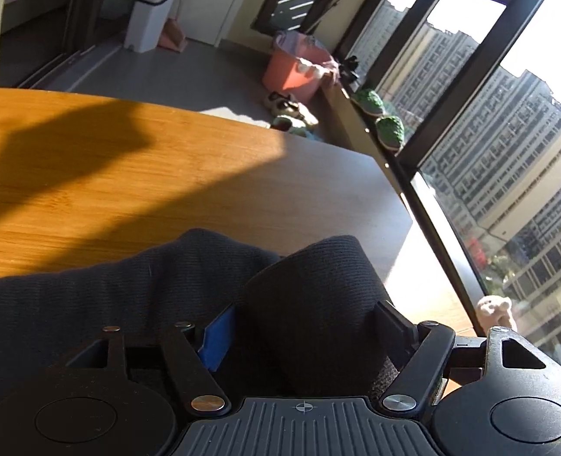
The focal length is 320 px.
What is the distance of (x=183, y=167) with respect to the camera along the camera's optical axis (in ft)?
0.859

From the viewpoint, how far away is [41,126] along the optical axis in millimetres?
216

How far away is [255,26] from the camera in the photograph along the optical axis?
2.047 m

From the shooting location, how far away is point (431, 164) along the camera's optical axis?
1.256 metres

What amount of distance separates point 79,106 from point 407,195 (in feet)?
3.828

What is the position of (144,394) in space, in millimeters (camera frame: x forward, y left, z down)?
(62, 32, 37)

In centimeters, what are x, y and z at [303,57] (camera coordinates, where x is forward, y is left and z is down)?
(191.9, -13.3, -111.5)

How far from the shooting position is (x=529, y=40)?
31.63 inches

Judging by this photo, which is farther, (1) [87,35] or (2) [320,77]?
(2) [320,77]

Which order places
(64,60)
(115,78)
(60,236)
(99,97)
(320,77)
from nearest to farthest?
(60,236) < (99,97) < (64,60) < (115,78) < (320,77)

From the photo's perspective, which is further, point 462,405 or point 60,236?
point 60,236

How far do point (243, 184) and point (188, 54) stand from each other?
195.5cm

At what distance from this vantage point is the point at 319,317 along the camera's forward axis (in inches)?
5.56

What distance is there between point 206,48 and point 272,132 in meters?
2.065

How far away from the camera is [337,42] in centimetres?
217.5

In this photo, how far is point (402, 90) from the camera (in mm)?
1549

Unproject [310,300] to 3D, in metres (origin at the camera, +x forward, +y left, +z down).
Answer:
(0.144, -0.013, 0.032)

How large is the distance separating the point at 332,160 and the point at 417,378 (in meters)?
0.338

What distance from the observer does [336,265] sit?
147 millimetres

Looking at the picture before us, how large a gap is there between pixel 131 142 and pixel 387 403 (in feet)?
0.881

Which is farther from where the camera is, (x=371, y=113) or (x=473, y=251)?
(x=371, y=113)

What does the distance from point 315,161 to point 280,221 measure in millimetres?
121

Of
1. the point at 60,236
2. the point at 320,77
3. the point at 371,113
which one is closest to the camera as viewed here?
the point at 60,236
